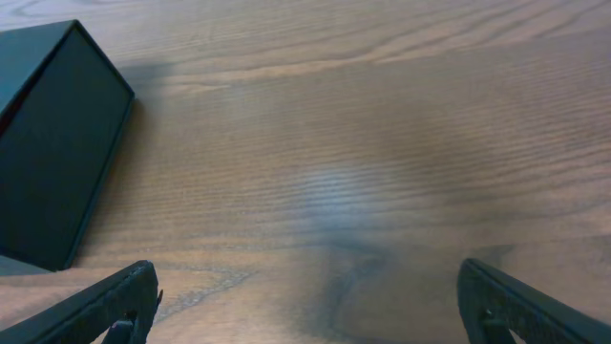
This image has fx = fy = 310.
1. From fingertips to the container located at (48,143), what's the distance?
Distance from the claw tips to the container located at (48,143) is estimated at 21.7 cm.
